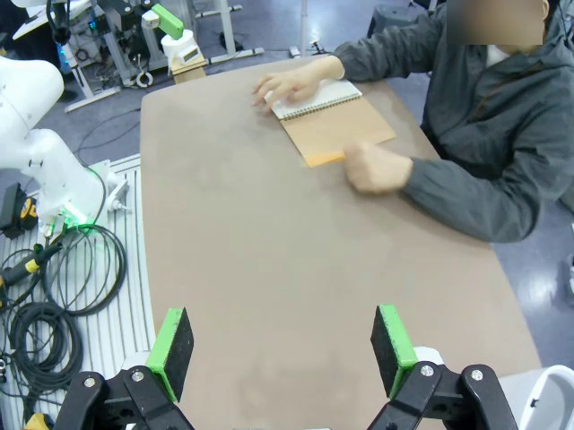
### Could you estimate how far the surface at (224, 325) is from the camera?
[A] 0.169 m
[B] 0.467 m
[C] 0.281 m
B

### depth of the surface at (378, 144)
[A] 0.631 m
[B] 1.019 m
A

### Given 0.79 m, is the surface at (124, 350) nearer the camera than that?
[A] Yes
[B] No
A

### I need to know which of the surface at (28, 263) and the surface at (461, 170) is farther from the camera.
[A] the surface at (461, 170)
[B] the surface at (28, 263)
B

### Please compare the surface at (280, 324) and the surface at (264, 100) and say which is nearer to the camera.
[A] the surface at (264, 100)
[B] the surface at (280, 324)
B

